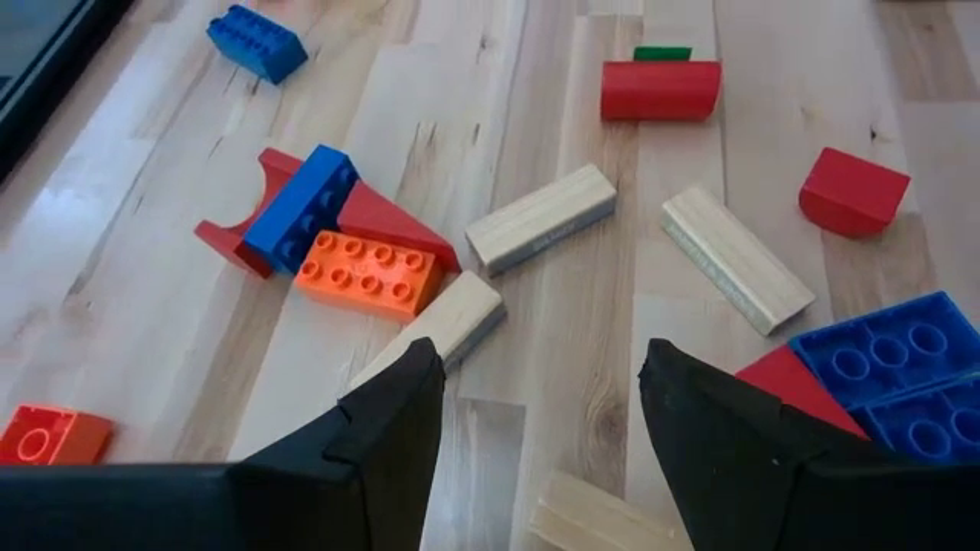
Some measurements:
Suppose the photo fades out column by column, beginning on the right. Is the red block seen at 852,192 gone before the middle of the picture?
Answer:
Yes
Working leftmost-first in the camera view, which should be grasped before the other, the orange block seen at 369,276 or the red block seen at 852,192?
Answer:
The orange block
